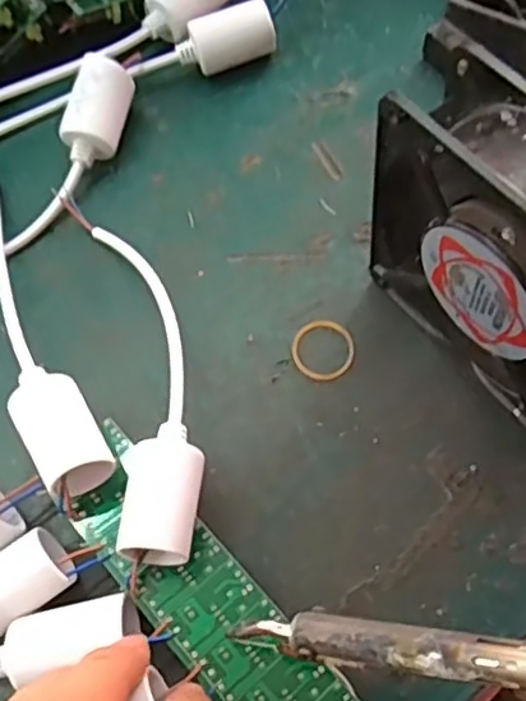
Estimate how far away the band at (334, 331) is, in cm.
33.9
